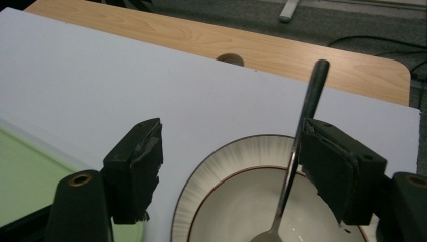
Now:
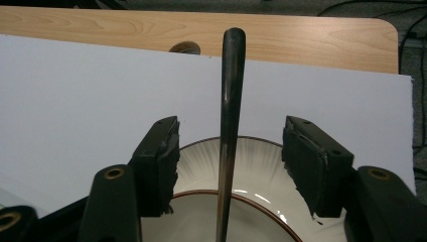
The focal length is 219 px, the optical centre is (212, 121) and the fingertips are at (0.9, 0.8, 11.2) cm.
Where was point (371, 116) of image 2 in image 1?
[385, 136]
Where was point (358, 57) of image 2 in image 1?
[376, 89]
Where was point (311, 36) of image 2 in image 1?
[339, 66]
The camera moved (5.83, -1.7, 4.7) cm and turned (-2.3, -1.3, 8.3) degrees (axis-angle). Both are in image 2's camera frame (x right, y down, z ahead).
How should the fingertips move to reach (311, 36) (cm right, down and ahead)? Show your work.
Same point in image 1: (339, 66)
Lens distortion: small
Without the rotation = (339, 66) rotated by (2.3, 1.3, -8.3) degrees = (337, 37)
Disparity in x = 337 - 311 = 26 px
Pixels from centre = 337 - 212 = 125 px
Depth = (focal length * move right - pixels from centre * move ahead) / disparity = (219 * 5.83 - 125 * 4.7) / 26 = (1276.77 - 587.5) / 26 = 689.27 / 26 = 26.5 cm
Right of the camera = (x - centre x) * depth / focal length = (311 - 212) * 26.5 / 219 = 12.0 cm
Down from the camera = (y - centre y) * depth / focal length = (36 - 121) * 26.5 / 219 = -10.3 cm
Offset = (right, down, depth) - fingertips = (12.0, -10.3, 26.5) - (0.9, 0.8, 11.2) = (11.1, -11.1, 15.3) cm
If I closed now, would that point be between the fingertips? no
